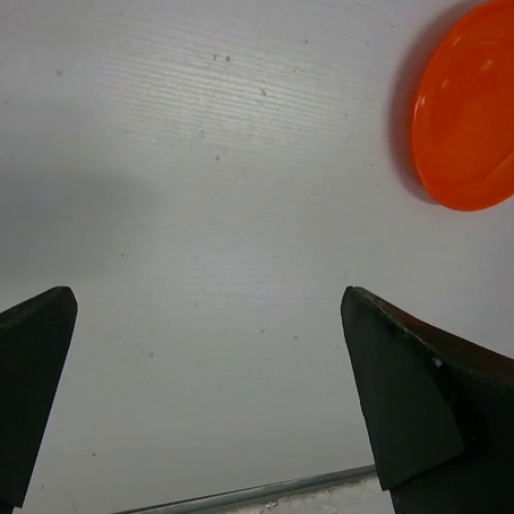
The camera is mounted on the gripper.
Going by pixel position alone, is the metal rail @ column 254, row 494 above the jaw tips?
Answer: No.
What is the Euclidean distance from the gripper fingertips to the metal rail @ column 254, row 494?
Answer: 32.4 cm.
